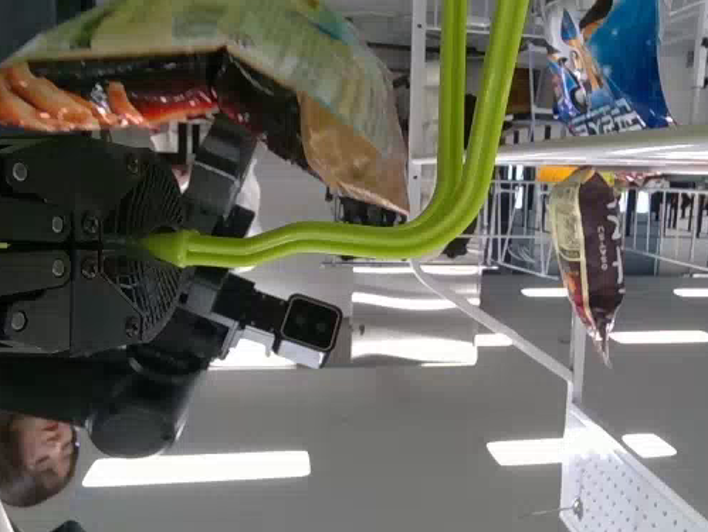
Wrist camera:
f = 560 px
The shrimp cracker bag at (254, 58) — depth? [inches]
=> The camera is 7.0 in from the shrimp cracker bag at (254, 58).
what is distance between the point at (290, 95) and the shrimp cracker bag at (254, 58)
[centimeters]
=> roughly 1.7 cm
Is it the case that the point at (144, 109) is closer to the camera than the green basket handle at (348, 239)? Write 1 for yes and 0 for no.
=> 0
